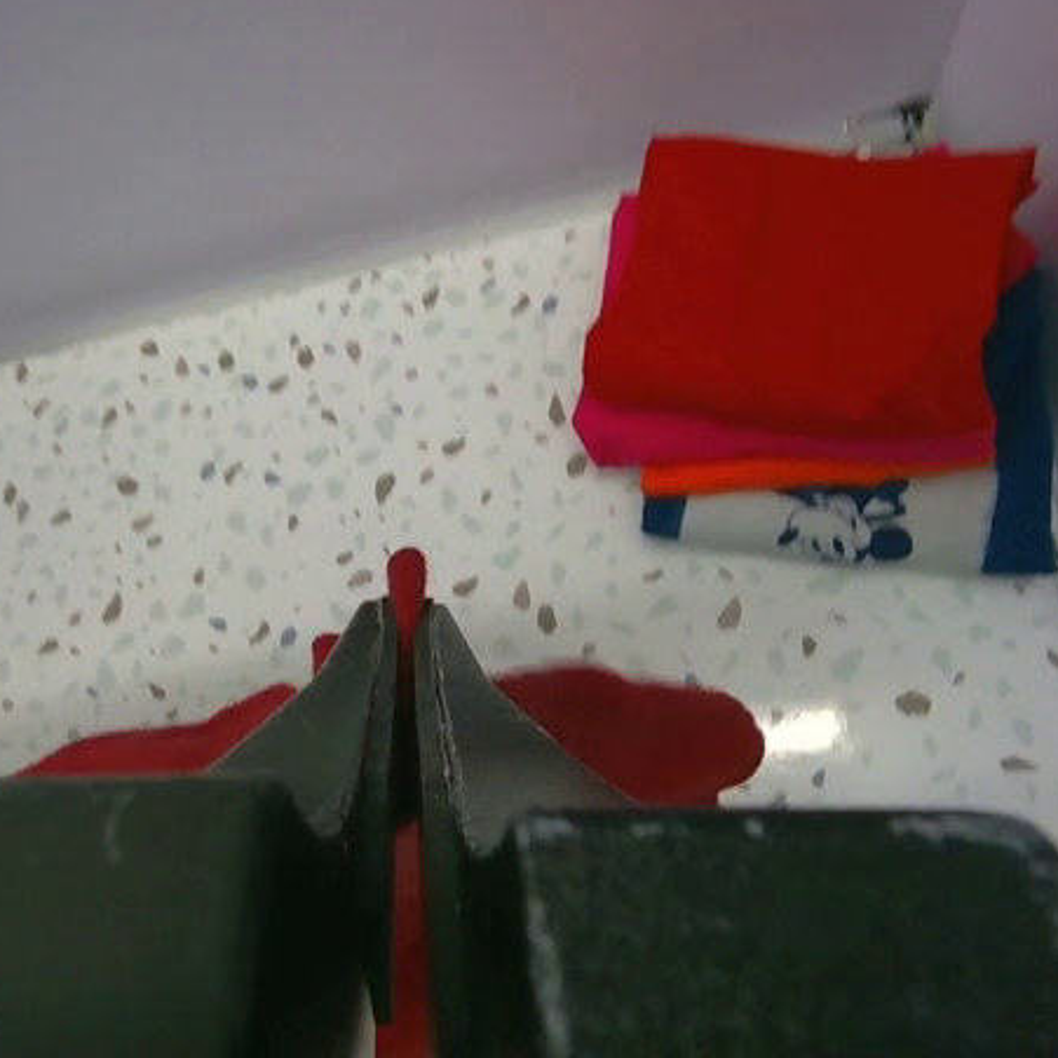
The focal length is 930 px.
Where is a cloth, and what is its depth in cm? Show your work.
Location: (801, 285)
Edge pixels: (623, 280), (996, 296)
Span in pixels = √((996 − 623)² + (296 − 280)²) = 373 px
Actual span ≈ 20.8 cm
Distance from the camera = focal length × actual span / span in pixels = 930 × 20.8 / 373 = 51.9 cm
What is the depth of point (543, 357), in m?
0.685
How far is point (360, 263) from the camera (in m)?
0.762
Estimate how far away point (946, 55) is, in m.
0.653
